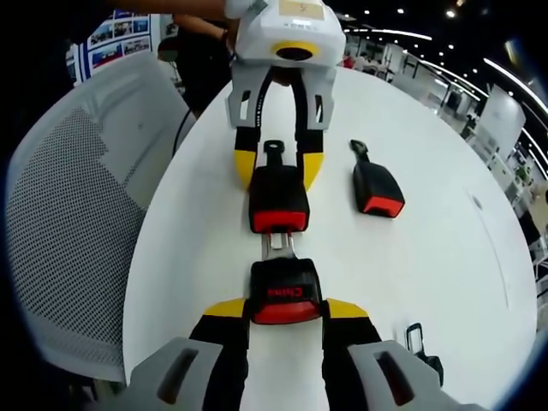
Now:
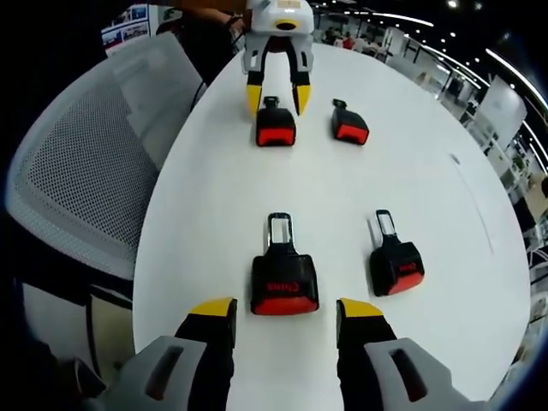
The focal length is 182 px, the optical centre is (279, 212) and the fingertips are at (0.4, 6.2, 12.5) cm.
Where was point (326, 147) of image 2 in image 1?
[349, 225]
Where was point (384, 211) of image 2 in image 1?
[416, 326]
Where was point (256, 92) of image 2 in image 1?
[249, 158]
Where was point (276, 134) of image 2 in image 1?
[279, 218]
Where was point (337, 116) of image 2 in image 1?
[362, 175]
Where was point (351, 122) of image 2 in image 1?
[383, 191]
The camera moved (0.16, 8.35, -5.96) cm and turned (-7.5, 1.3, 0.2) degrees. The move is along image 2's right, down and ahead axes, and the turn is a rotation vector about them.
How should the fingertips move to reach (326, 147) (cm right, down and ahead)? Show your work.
Match in image 1: (349, 225)
Lens distortion: too large to triangulate
Depth ≈ 23.8 cm
Right of the camera ≈ 6.6 cm
Down from the camera ≈ -9.1 cm
From the fingertips = (right, down, depth) − fingertips = (6.6, -9.1, 23.8) − (0.4, 6.2, 12.5) = (6.2, -15.3, 11.3) cm
Is that point where the fingertips would close? no
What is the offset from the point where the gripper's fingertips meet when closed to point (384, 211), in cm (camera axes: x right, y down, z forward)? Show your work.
Match in image 1: (416, 326)
Lens distortion: too large to triangulate
Depth ≈ 17.6 cm
Right of the camera ≈ 11.4 cm
Down from the camera ≈ 0.0 cm
From the fingertips = (right, down, depth) − fingertips = (11.4, 0.0, 17.6) − (0.4, 6.2, 12.5) = (11.0, -6.2, 5.1) cm
Is that point where the fingertips would close? no
